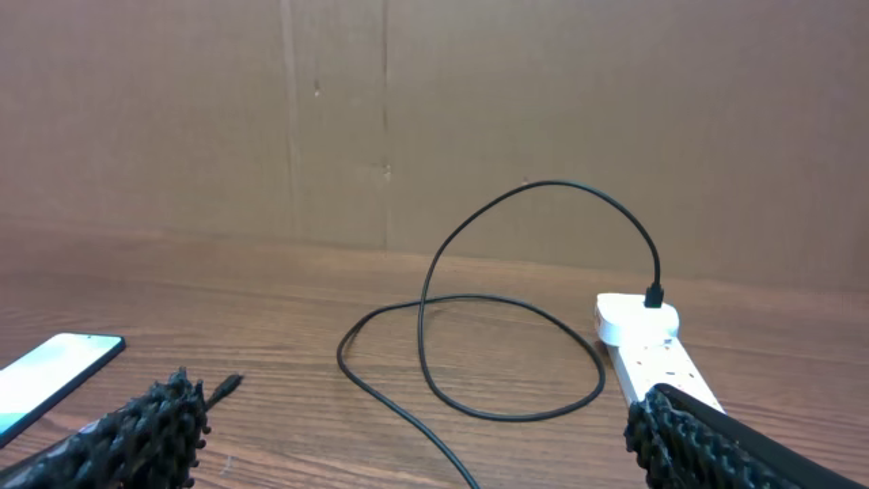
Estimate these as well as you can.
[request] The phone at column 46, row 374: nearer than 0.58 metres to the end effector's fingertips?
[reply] yep
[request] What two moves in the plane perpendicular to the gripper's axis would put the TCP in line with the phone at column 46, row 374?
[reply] 0.336 metres left, 0.192 metres down
